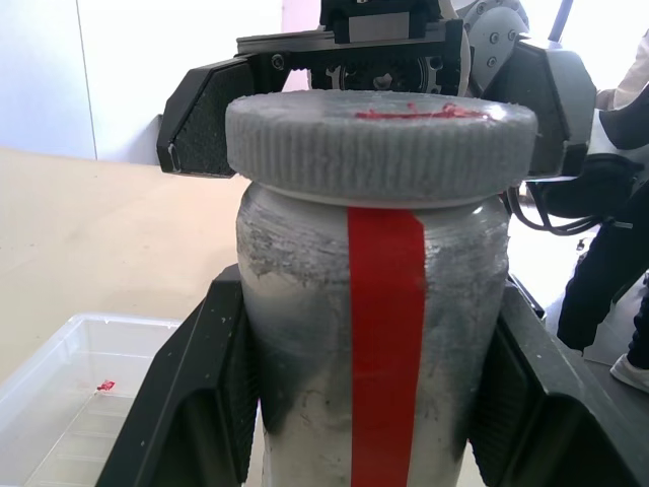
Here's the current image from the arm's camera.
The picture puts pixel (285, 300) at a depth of 6.0 cm.
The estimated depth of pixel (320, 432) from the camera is 6.6 cm.
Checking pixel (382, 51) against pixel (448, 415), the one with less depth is pixel (448, 415).
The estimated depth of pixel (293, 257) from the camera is 5.8 cm.
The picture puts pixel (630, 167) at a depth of 28.9 cm.
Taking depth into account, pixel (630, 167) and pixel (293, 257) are 33.0 cm apart.
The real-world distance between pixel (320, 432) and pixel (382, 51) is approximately 11.1 cm.
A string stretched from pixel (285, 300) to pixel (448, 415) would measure 3.3 cm.
